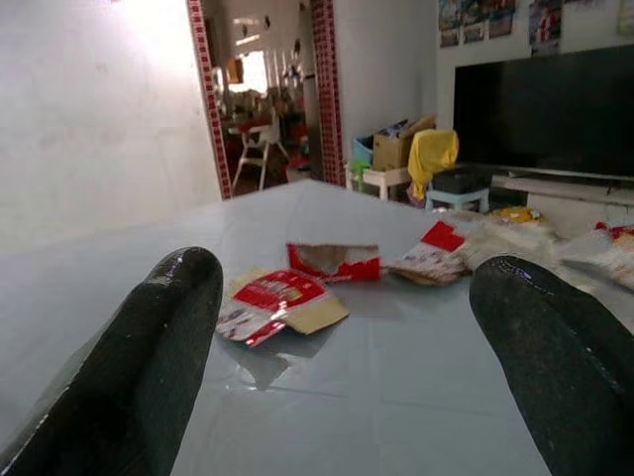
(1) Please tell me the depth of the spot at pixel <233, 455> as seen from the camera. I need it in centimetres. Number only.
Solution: 26.4
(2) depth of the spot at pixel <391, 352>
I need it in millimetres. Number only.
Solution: 350
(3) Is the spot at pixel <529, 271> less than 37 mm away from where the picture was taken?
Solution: No
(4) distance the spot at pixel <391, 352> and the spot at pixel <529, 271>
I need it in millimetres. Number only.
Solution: 280
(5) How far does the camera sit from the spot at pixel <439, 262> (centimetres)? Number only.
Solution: 49.1
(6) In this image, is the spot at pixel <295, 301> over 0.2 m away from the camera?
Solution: Yes
